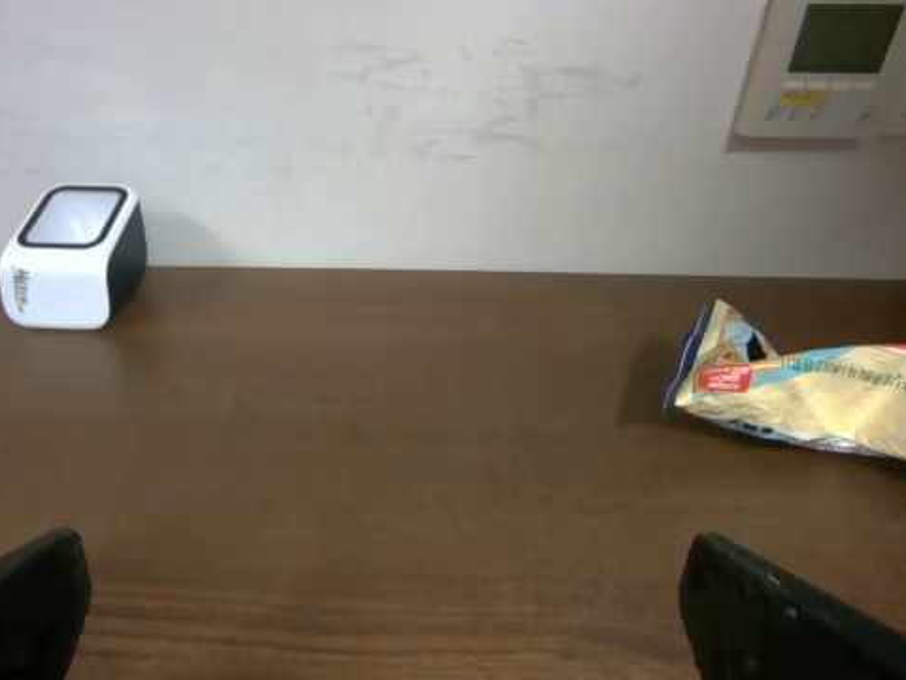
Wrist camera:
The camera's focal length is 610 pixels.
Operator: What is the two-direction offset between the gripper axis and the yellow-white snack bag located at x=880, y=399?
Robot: Right: 28.8 cm, down: 10.8 cm.
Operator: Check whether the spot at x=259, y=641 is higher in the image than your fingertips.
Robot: No.
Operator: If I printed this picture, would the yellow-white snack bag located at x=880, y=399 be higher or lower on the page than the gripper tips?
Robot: Higher.
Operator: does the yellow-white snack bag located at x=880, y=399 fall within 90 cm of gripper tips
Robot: Yes.
